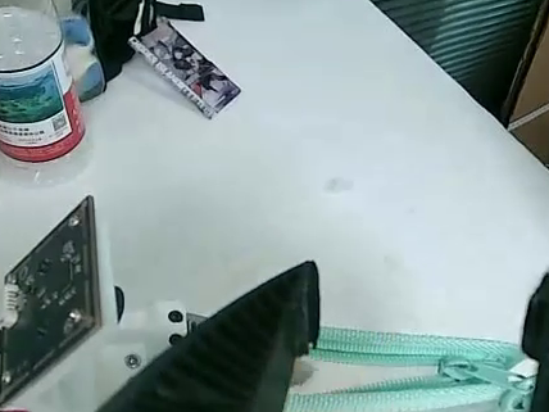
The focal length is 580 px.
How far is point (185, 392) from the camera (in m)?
0.092
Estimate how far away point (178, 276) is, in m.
0.440
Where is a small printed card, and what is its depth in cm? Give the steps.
Pixel: (167, 50)
Endpoints: (149, 33), (226, 105)
Apparent size = √((226 − 149)² + (105 − 33)²) = 105 px
True size ≈ 9.6 cm
Distance = focal length × true size / apparent size = 580 × 9.6 / 105 = 53.0 cm
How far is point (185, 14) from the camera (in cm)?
63.6
